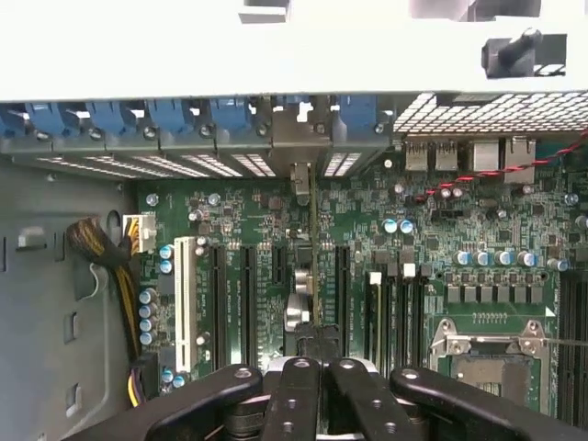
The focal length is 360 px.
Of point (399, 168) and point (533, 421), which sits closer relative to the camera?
point (533, 421)

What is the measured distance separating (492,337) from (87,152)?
0.802 feet

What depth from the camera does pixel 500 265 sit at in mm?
230

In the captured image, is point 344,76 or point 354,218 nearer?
point 344,76

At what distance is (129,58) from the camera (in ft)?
0.284

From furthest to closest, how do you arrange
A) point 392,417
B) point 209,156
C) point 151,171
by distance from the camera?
point 151,171, point 209,156, point 392,417

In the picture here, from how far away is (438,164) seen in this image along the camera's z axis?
0.217 meters

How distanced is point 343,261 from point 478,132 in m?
0.106

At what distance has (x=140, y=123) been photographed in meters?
0.128

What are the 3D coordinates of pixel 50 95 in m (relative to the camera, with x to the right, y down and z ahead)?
(-0.060, -0.032, 0.089)

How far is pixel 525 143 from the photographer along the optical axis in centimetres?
20.1

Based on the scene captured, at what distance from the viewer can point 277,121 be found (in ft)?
0.411

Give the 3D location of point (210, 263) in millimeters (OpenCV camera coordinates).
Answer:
(-53, 25, 234)

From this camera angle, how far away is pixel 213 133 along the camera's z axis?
0.128 m

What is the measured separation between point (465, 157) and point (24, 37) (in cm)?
21.4

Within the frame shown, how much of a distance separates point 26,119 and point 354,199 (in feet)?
0.569

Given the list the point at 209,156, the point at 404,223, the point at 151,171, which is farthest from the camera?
the point at 404,223

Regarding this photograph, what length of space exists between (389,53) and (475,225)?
180 millimetres

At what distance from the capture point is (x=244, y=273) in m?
0.234

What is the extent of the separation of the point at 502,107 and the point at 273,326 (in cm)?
17.8

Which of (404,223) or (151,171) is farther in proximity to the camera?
(404,223)

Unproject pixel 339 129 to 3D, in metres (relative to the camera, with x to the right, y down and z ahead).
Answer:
(0.016, -0.034, 0.126)

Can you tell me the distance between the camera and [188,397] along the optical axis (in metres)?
0.089
